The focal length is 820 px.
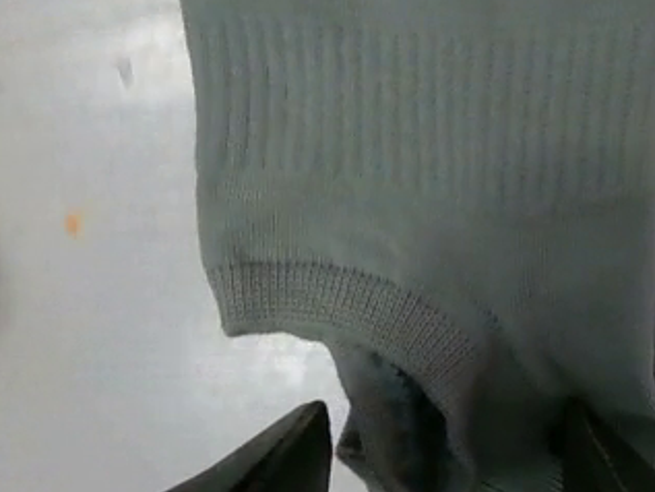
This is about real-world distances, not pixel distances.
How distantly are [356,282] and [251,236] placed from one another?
0.069 feet

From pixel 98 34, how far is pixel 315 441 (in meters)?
0.081

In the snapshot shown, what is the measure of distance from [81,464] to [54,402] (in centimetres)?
1.6

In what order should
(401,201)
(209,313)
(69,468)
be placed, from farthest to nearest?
1. (69,468)
2. (209,313)
3. (401,201)

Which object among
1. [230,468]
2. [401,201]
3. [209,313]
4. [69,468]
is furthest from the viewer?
[69,468]

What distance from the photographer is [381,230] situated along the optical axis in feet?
0.457

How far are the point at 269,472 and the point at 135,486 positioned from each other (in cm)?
8.6

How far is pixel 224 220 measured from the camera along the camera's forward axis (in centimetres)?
15.1

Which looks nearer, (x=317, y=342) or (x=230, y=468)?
(x=230, y=468)

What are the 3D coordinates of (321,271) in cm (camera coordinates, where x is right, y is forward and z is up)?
(-0.1, 14.5, -0.5)

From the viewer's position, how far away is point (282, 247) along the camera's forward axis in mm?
147

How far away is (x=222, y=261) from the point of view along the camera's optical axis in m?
0.154

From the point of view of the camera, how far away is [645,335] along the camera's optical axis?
0.129 m

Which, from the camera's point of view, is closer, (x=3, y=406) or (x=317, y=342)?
(x=317, y=342)

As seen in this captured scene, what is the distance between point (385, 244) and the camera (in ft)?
0.457

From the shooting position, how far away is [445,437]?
144mm

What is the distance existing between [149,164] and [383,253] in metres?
0.048

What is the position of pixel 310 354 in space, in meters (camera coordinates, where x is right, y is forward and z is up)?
(-0.003, 0.158, -0.021)

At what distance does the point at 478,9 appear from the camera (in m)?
0.124

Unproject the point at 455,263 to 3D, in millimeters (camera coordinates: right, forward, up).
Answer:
(22, 135, -3)

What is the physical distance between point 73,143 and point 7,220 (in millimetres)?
24

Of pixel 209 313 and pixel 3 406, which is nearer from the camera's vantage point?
pixel 209 313

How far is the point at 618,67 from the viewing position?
0.119m
